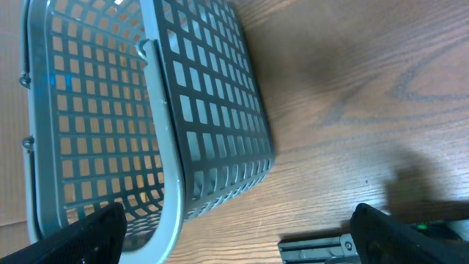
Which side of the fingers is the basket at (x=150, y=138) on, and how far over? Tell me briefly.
Just about 157 mm to the left.
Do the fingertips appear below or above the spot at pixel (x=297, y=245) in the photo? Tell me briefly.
The fingertips appear above the spot at pixel (x=297, y=245) in the photo.
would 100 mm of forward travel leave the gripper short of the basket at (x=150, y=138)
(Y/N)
Y
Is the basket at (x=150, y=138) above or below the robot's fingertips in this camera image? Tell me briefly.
In the camera image, the basket at (x=150, y=138) is above the robot's fingertips.
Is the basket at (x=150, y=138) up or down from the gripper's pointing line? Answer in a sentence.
The gripper should go down.
